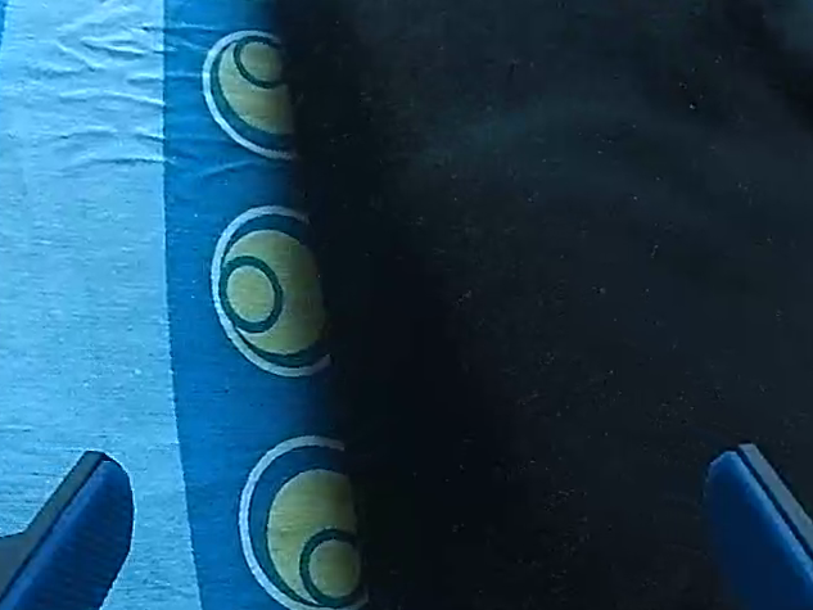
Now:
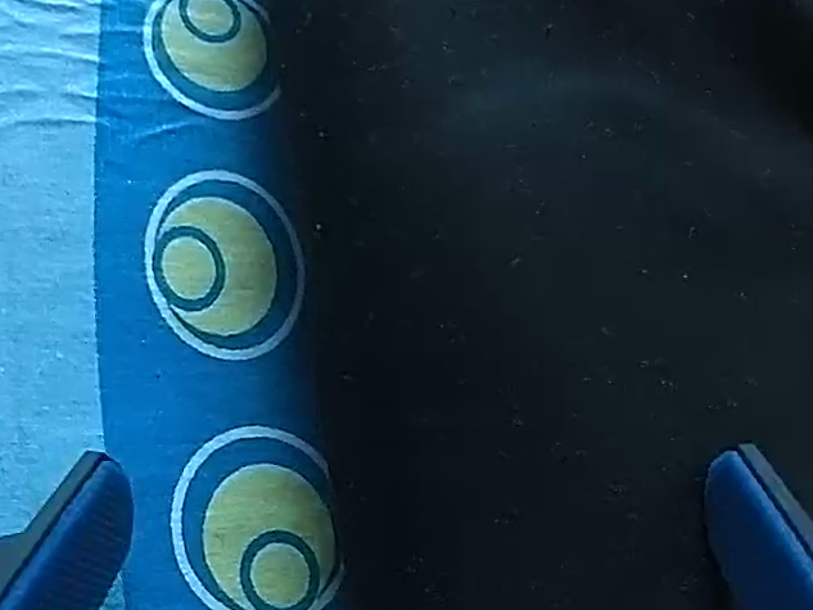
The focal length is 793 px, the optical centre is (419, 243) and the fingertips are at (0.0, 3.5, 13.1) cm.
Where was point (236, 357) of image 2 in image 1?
[295, 374]
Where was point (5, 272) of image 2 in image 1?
[87, 297]
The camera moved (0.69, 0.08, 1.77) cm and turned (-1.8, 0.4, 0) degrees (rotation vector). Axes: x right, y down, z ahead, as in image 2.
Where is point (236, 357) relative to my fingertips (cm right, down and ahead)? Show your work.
Same point in image 1: (295, 374)
Lens distortion: small
With the camera's turn undone = (295, 374) rotated by (1.8, -0.4, 0) degrees = (290, 349)
Disparity in x = 290 - 236 = 54 px
Pixels from centre = 290 - 419 = -129 px
Depth = (focal length × move right - pixels from centre × move ahead) / disparity = (793 × 0.69 - (-129) × 1.77) / 54 = (547.17 - (-228.33)) / 54 = 775.5 / 54 = 14.4 cm
Right of the camera = (x - centre x) × depth / focal length = (236 - 419) × 14.4 / 793 = -3.3 cm
Down from the camera = (y - centre y) × depth / focal length = (357 - 243) × 14.4 / 793 = 2.1 cm
From the fingertips = (right, down, depth) - fingertips = (-3.3, 2.1, 14.4) - (0.0, 3.5, 13.1) = (-3.3, -1.4, 1.3) cm
Would the fingertips close on that exact spot? no
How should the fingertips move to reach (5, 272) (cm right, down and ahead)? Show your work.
Same point in image 1: (87, 297)
Lens distortion: too large to triangulate
Depth ≈ 11.9 cm
Right of the camera ≈ -6.9 cm
Down from the camera ≈ 0.5 cm
From the fingertips = (right, down, depth) - fingertips = (-6.9, 0.5, 11.9) - (0.0, 3.5, 13.1) = (-6.9, -3.0, -1.2) cm
Would the fingertips close on that exact spot? no
